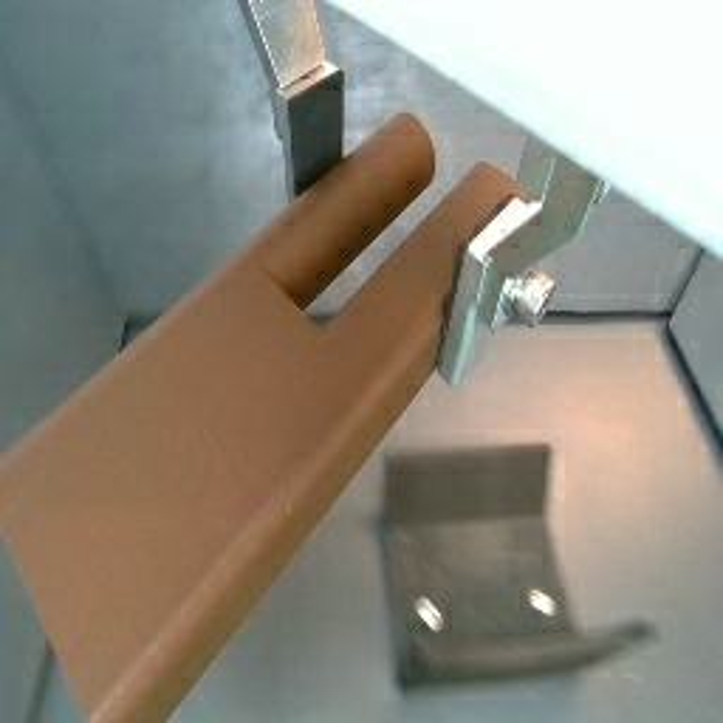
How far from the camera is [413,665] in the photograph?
0.876ft

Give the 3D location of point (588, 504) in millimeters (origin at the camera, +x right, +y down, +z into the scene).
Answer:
(178, 79, 332)

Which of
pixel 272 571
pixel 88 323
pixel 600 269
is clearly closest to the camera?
pixel 272 571

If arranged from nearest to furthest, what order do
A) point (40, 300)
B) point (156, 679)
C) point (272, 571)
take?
point (156, 679) < point (272, 571) < point (40, 300)

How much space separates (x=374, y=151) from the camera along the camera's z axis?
17.0cm

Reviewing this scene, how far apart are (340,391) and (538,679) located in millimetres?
242

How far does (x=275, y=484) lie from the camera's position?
106 millimetres

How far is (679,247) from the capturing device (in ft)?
1.363

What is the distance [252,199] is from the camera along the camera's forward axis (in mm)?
372

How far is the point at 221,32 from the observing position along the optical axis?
1.175 ft

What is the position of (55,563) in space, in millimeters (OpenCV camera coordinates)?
(-66, 33, 97)

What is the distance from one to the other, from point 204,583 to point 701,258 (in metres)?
0.491

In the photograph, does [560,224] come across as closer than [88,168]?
Yes

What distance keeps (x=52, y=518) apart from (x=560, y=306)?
41.6 cm

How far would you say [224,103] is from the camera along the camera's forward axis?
0.363m

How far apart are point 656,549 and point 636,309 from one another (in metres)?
0.183

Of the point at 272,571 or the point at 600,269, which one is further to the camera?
the point at 600,269

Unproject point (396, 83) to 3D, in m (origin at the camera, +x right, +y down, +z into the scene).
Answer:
(0.037, -0.180, 0.374)

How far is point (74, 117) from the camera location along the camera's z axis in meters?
0.352

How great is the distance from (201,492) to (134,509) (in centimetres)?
1.6

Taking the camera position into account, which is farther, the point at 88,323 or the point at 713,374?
the point at 713,374

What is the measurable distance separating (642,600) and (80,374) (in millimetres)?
417

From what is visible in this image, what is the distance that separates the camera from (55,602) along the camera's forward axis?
0.307 feet
